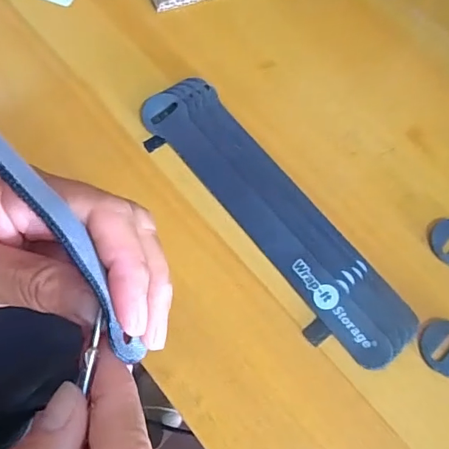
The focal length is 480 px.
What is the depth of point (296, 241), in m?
0.267
